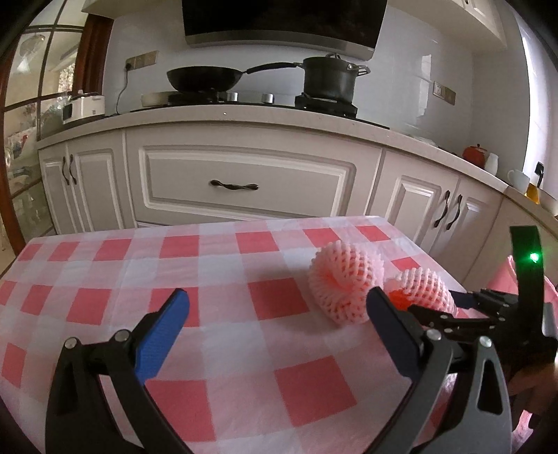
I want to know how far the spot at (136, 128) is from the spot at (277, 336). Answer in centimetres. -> Approximately 64.5 centimetres.
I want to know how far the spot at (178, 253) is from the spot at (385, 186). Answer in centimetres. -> Approximately 52.0 centimetres.
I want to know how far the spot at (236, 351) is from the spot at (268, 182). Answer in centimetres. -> Approximately 44.5 centimetres.
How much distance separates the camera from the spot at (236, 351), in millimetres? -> Approximately 168 millimetres.
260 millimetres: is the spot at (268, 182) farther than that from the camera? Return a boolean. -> True
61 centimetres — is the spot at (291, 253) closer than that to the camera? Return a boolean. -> True
